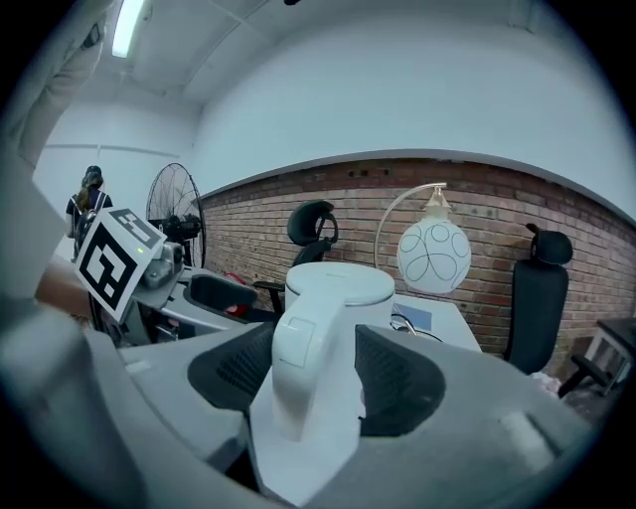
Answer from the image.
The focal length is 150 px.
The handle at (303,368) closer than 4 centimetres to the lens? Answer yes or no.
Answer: no
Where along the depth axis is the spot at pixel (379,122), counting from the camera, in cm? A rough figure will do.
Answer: about 54 centimetres
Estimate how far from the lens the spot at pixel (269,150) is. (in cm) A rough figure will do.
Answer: about 87 centimetres
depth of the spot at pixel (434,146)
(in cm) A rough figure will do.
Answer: about 45 centimetres
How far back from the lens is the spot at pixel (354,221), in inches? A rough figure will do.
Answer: about 31 inches
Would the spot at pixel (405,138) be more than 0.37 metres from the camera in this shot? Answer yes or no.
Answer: yes
